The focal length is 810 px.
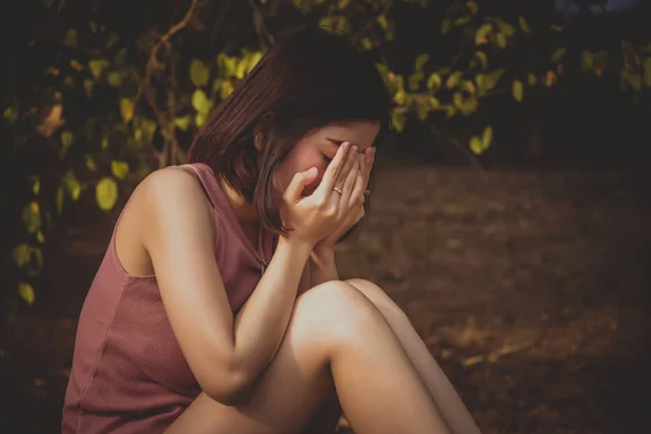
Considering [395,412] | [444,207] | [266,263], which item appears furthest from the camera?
[444,207]

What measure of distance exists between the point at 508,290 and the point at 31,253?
3.03m

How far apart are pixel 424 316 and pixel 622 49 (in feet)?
6.64

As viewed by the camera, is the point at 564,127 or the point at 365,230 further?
the point at 564,127

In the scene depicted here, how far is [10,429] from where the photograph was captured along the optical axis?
2.56 metres

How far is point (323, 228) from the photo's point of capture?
170cm

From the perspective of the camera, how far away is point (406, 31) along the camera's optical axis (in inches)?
136

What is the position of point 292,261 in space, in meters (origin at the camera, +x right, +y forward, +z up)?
(-0.07, 1.62, -0.09)

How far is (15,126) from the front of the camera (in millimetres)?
2219

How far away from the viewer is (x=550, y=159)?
28.3 feet

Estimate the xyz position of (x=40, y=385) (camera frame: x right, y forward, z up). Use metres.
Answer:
(-1.04, 2.97, -0.62)

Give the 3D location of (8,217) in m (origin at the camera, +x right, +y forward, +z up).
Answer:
(-0.91, 2.34, 0.00)

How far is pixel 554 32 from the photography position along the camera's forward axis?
269cm

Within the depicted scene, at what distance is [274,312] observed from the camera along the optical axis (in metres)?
1.55

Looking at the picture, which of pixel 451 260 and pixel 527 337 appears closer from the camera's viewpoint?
pixel 527 337

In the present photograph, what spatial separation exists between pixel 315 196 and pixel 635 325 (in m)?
2.78

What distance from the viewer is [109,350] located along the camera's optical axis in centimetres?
165

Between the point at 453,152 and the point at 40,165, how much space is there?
6311 millimetres

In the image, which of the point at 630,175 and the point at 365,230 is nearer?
the point at 365,230

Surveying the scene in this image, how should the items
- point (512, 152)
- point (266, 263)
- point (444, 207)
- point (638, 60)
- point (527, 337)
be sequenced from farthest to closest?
1. point (512, 152)
2. point (444, 207)
3. point (527, 337)
4. point (638, 60)
5. point (266, 263)

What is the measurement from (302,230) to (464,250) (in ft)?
13.6

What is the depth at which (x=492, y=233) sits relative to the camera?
609 centimetres

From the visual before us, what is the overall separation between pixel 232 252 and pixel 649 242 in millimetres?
4614
